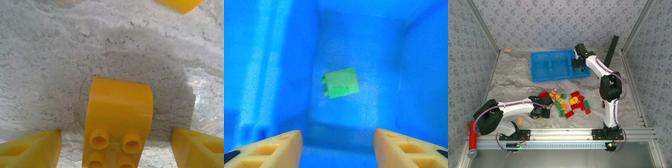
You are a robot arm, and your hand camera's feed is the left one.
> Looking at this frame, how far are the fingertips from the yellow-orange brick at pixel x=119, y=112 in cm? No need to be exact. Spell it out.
Three centimetres.
